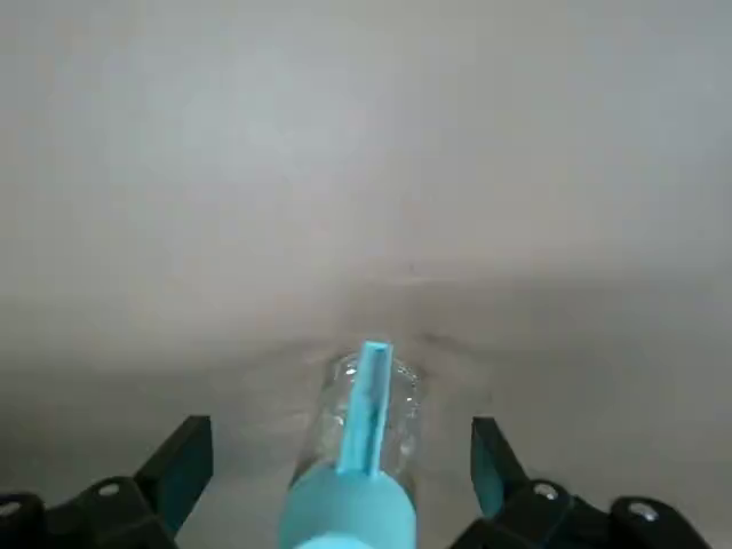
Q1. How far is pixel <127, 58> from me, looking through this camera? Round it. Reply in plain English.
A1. Looks like 34 cm.

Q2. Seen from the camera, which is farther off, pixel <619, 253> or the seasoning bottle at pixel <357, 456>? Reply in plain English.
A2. Pixel <619, 253>, by depth.

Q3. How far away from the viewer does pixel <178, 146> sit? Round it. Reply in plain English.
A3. Maybe 35 cm.

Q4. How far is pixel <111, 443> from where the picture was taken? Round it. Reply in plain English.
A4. Maybe 41 cm.

